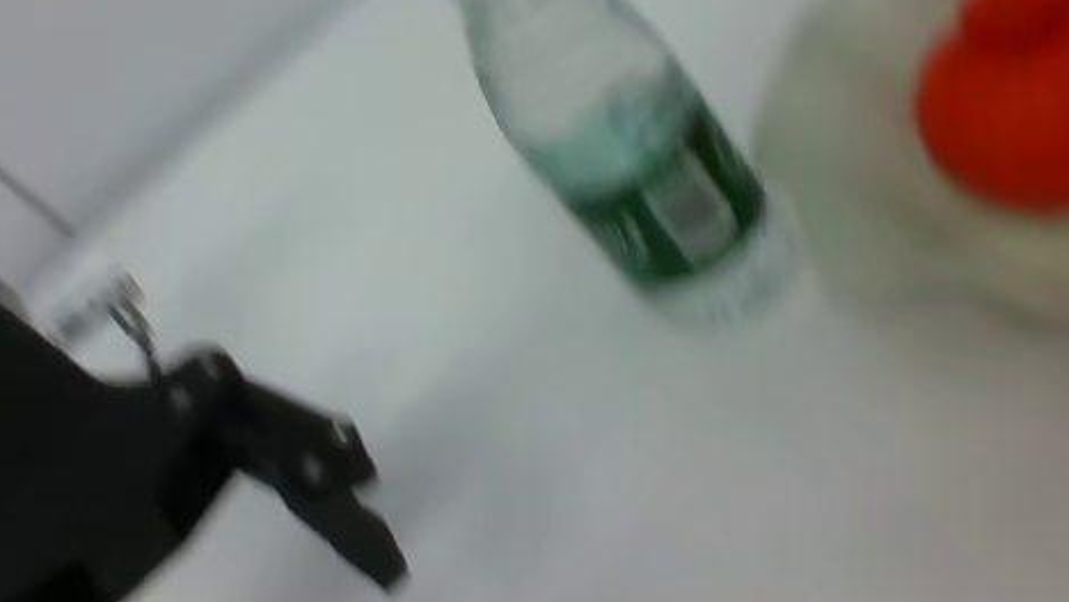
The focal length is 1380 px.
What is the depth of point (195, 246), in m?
0.757
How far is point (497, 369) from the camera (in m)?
0.536
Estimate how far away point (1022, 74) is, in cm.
41.1
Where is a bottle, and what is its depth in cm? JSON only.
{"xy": [594, 99], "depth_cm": 42.0}
